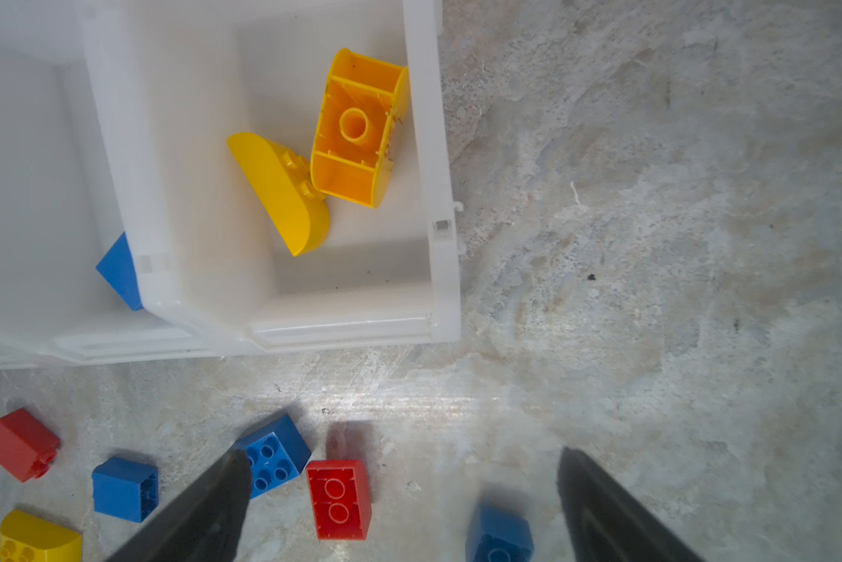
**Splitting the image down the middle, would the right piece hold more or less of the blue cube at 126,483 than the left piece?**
Less.

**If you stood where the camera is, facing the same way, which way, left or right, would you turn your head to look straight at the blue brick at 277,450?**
Left.

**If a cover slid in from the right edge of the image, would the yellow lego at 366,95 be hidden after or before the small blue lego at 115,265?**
Before.

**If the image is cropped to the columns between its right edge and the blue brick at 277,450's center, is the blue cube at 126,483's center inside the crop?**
No.

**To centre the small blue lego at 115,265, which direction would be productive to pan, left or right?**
Left.

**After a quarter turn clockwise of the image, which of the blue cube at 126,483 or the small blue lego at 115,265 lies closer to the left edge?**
The blue cube.

